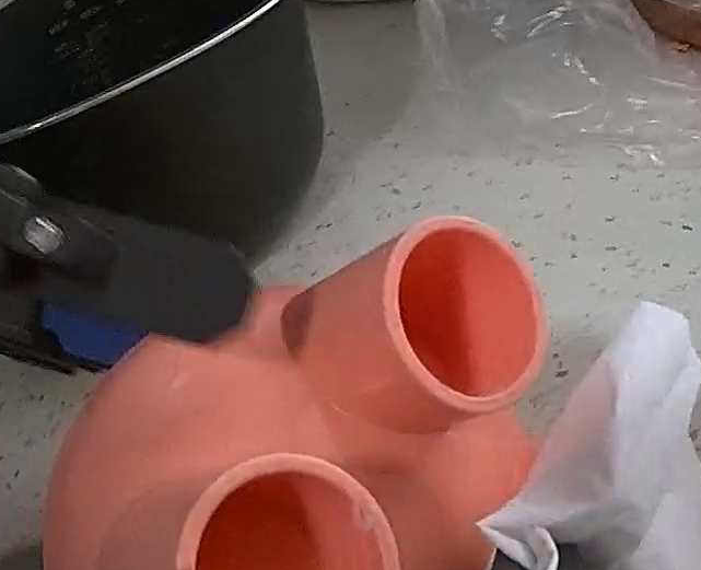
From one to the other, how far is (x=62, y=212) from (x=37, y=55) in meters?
0.321

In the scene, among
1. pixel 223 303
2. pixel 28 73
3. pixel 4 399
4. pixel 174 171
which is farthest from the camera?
pixel 28 73

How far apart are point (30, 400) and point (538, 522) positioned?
0.843 ft

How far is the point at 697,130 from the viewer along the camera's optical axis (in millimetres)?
360

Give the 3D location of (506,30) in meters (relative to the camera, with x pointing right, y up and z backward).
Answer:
(0.070, 0.123, -0.373)

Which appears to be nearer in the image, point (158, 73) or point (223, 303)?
point (223, 303)

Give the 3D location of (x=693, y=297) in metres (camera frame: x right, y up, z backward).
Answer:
(0.130, -0.003, -0.291)

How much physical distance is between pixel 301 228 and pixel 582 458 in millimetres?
244

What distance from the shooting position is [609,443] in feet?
0.452

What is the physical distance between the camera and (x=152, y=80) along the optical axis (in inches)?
10.50

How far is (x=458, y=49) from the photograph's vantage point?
14.87 inches

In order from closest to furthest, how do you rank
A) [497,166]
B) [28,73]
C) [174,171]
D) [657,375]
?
[657,375] < [174,171] < [497,166] < [28,73]

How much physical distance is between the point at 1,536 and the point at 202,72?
0.598 ft

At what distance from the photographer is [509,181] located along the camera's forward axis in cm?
36.4

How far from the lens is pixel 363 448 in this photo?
155 mm

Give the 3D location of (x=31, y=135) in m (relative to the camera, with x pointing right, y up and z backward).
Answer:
(-0.110, 0.051, -0.259)

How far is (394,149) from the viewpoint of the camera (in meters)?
0.400

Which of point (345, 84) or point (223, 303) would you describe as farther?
point (345, 84)

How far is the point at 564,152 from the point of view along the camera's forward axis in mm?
373

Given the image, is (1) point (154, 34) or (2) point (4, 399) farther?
(1) point (154, 34)

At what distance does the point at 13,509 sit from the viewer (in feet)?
0.939

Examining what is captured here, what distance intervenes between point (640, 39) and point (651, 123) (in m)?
0.048
